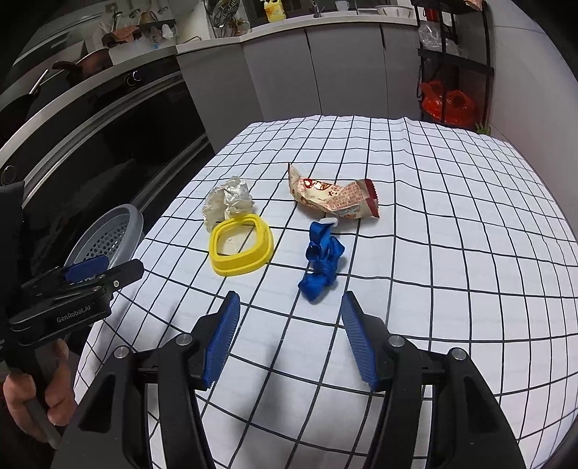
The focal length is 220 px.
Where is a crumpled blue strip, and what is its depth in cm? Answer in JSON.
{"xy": [322, 263], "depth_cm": 18.0}
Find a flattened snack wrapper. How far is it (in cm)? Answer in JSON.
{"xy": [332, 197], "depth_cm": 21.9}
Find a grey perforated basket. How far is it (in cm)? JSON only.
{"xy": [108, 231], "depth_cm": 38.4}
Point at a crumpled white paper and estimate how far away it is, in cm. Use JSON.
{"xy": [228, 202], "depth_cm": 23.8}
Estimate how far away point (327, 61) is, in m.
0.783
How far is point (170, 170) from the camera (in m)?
0.643
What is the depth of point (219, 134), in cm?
84.1
